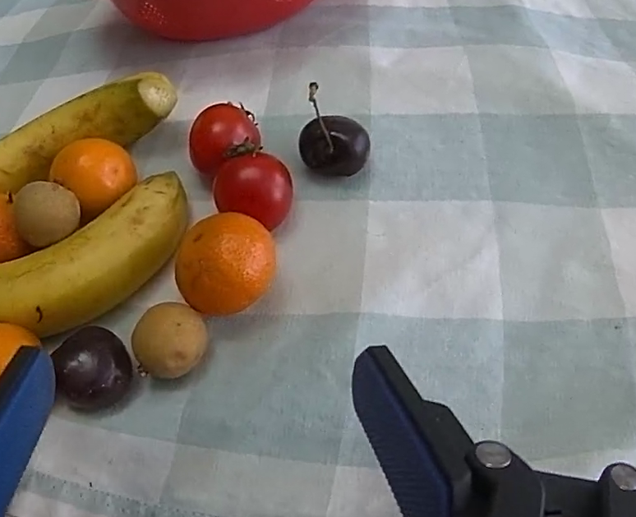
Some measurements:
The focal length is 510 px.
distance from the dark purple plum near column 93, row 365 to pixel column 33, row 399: 2.3 inches
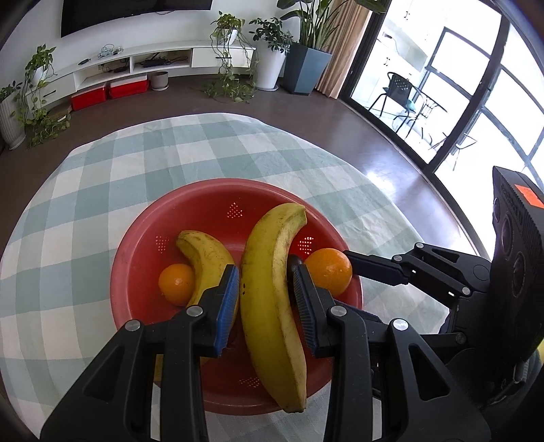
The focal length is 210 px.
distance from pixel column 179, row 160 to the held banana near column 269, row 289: 9.8 inches
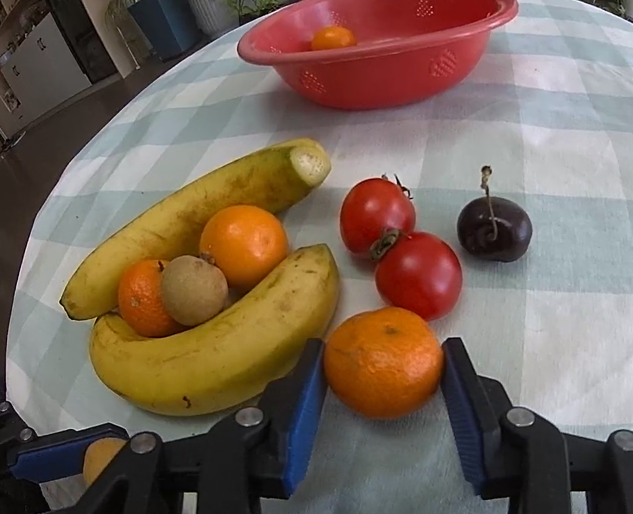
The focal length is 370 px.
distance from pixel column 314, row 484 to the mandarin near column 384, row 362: 2.1 inches
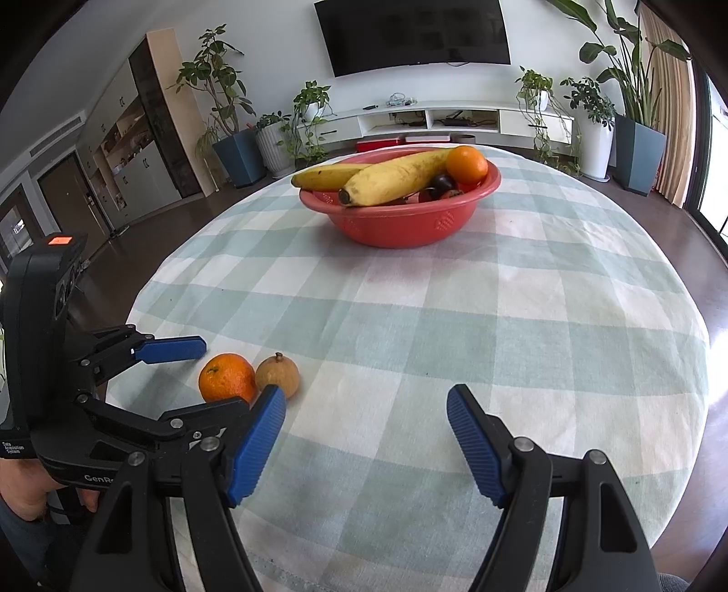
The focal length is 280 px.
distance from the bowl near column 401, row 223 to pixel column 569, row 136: 76.6 inches
